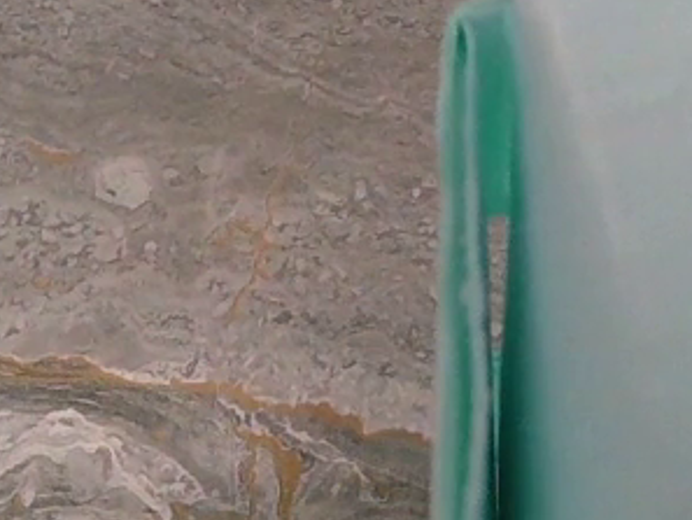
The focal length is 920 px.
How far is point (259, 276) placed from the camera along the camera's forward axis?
183 millimetres

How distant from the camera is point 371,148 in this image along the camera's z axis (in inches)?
7.30

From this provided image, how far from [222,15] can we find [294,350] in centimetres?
6.7

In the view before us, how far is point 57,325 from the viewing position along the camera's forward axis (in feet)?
0.597

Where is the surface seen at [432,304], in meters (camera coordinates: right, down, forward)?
(0.017, 0.009, 0.182)

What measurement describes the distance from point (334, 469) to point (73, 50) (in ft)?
0.311

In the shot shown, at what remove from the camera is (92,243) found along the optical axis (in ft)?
0.602

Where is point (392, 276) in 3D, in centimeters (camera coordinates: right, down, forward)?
(1.0, 0.3, 18.3)

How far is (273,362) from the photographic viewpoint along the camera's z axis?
18.1cm

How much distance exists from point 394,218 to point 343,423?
42 mm

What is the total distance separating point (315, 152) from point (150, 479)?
70 mm

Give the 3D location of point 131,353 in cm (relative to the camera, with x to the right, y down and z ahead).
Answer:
(-4.0, 1.8, 18.2)

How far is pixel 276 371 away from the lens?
181mm

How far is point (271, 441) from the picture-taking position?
0.180 metres

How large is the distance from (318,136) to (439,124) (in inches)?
0.95

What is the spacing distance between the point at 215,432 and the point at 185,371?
0.013 meters

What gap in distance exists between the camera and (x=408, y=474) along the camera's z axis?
0.179m

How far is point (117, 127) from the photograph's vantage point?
0.186 metres
